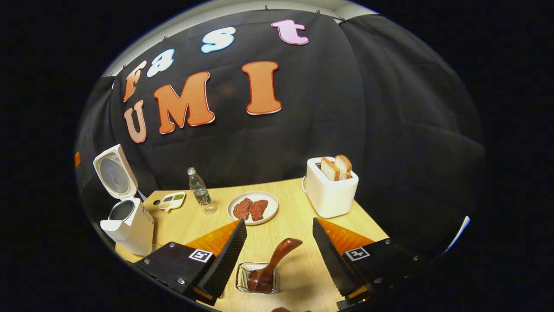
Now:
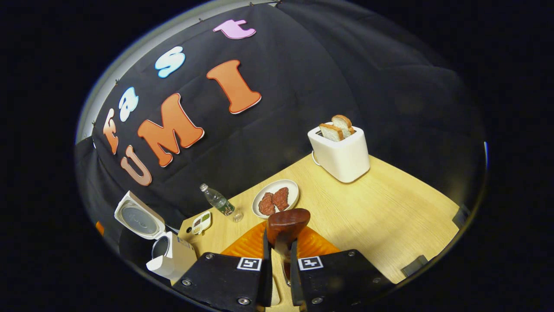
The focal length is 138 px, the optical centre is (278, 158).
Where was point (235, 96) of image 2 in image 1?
[257, 98]
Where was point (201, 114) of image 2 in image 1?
[220, 101]
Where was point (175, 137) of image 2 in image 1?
[185, 111]
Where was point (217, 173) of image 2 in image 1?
[208, 162]
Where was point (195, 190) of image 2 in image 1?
[180, 167]
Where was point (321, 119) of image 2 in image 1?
[326, 152]
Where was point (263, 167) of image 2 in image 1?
[252, 173]
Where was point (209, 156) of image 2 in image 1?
[208, 143]
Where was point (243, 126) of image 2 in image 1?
[252, 129]
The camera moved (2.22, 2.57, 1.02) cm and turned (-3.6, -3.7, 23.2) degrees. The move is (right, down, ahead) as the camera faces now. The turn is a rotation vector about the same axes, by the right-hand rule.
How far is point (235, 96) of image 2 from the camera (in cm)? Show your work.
Match in image 1: (257, 98)
Lens distortion: too large to triangulate
Depth by eye ≈ 51.9 cm
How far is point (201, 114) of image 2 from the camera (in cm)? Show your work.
Match in image 1: (220, 101)
Lens distortion: too large to triangulate
Depth by eye ≈ 51.5 cm
